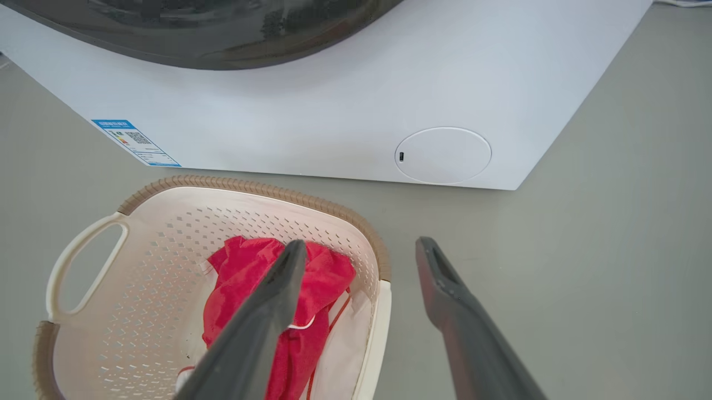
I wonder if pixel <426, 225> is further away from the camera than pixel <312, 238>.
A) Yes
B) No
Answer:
A) Yes
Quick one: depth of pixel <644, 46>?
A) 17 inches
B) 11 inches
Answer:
A) 17 inches
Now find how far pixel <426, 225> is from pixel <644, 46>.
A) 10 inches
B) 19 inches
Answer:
B) 19 inches
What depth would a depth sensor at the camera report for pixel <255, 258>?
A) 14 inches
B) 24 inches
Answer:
A) 14 inches
